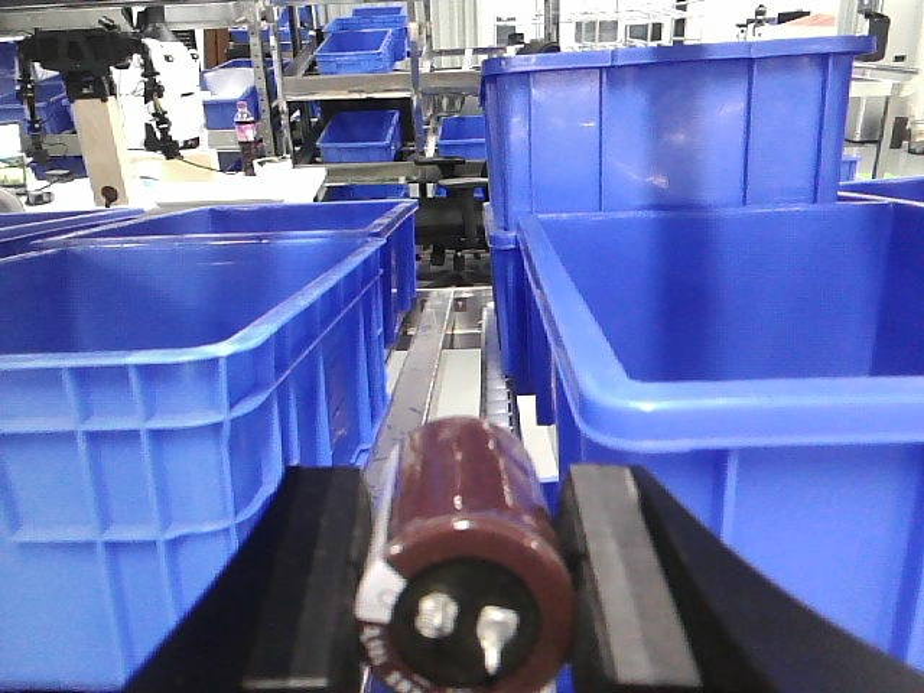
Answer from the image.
Q: Taking the blue crate at pixel (711, 123) as the fixed target, in which direction, right or left, must the cylindrical capacitor travel within the frame?
Options: left | right
A: right
Q: Which direction on screen, down or up, brings the cylindrical capacitor to the blue crate at pixel (711, 123)?
Options: down | up
A: up
Q: From what you can see, is the blue crate at pixel (711, 123) narrow enough to fit between fingers opened to 100 mm?
Options: Yes | No
A: No
Q: is the cylindrical capacitor closer to the camera than the blue crate at pixel (711, 123) or farther? one word please
Options: farther | closer
A: closer
